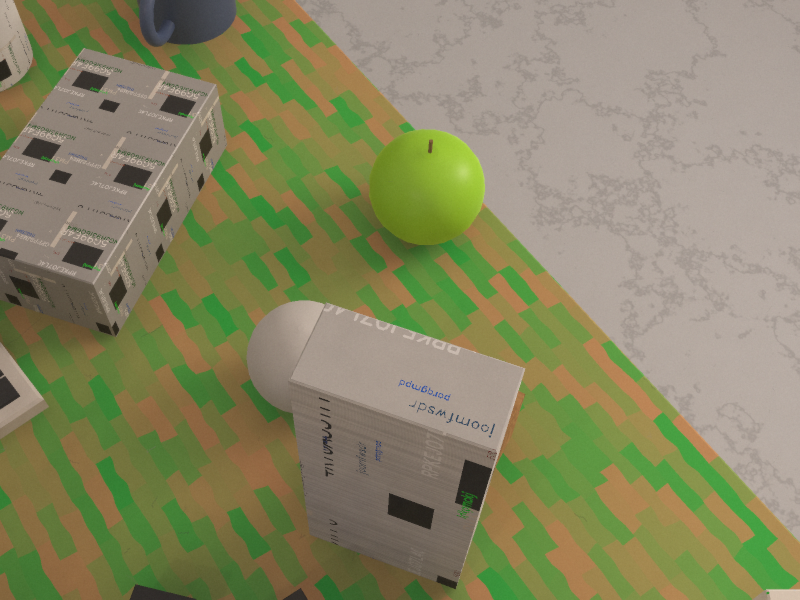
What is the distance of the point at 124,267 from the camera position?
581 mm

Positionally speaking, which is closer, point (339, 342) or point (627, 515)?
point (339, 342)

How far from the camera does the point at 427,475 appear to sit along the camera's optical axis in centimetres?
40.4

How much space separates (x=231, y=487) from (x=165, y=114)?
24.6 cm

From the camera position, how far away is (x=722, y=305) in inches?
61.28

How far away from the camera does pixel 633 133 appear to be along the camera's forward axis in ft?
5.750

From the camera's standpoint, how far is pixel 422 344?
1.266ft

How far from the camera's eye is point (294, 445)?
1.851ft

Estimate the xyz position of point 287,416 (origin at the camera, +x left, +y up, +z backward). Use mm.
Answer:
(68, -70, -574)

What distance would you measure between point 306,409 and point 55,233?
0.834ft

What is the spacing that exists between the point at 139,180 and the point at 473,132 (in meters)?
1.212

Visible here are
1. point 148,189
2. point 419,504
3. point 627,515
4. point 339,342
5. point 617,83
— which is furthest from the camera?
point 617,83

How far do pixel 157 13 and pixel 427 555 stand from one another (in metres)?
0.461

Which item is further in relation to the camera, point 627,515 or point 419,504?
point 627,515

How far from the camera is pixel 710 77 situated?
72.34 inches

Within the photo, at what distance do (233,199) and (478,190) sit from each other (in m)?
0.175

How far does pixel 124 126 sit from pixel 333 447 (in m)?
0.302

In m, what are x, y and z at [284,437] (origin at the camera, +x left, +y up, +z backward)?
(0.069, -0.082, -0.567)

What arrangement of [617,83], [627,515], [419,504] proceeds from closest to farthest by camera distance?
[419,504], [627,515], [617,83]

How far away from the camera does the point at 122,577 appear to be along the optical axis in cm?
51.9

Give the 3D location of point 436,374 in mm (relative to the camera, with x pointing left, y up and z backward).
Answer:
(-15, -30, -379)

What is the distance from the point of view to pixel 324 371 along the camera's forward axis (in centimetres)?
37.8

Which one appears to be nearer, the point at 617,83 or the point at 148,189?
the point at 148,189
